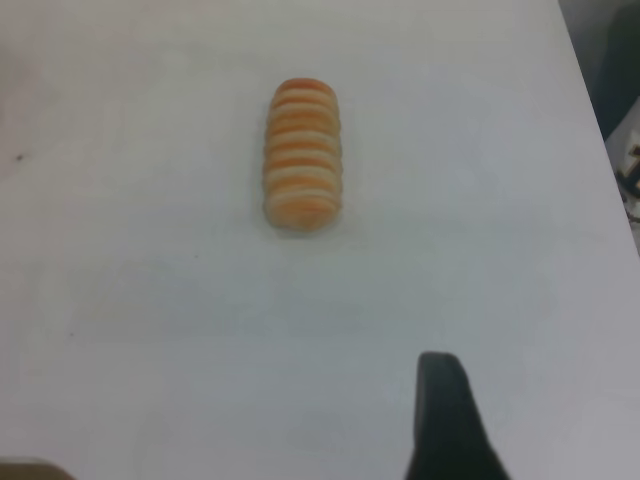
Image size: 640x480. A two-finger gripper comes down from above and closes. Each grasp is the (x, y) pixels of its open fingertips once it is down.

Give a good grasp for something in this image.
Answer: [[251, 158], [351, 163]]

